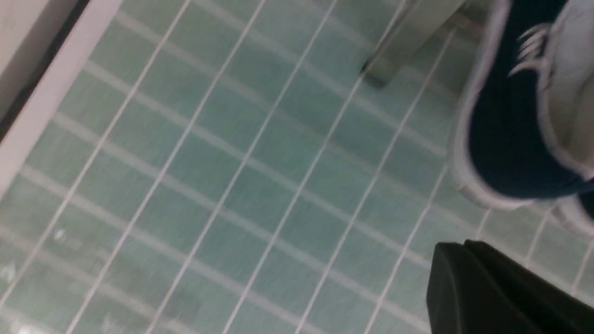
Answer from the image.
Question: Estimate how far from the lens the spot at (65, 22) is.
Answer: 32.0 centimetres

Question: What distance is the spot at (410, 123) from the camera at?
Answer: 34.4 centimetres

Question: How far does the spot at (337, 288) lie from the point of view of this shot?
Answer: 32.0 centimetres

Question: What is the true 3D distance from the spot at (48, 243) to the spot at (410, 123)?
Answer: 28.8 centimetres

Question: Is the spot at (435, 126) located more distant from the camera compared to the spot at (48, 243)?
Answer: yep

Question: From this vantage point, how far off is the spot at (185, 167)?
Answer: 31.7 centimetres

